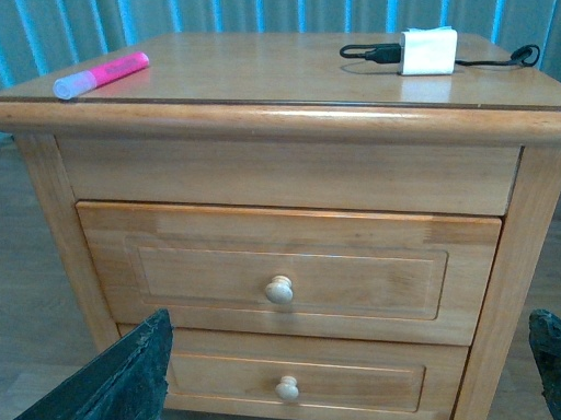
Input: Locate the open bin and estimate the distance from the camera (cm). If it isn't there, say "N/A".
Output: N/A
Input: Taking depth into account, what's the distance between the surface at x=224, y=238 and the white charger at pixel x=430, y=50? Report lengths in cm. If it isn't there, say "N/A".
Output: Approximately 24.5 cm.
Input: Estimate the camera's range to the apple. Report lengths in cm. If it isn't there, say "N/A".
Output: N/A
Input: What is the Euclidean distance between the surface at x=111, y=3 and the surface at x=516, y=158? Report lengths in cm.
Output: They're about 133.0 cm apart.
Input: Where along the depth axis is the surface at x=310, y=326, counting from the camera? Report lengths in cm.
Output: Maybe 43.3 cm.
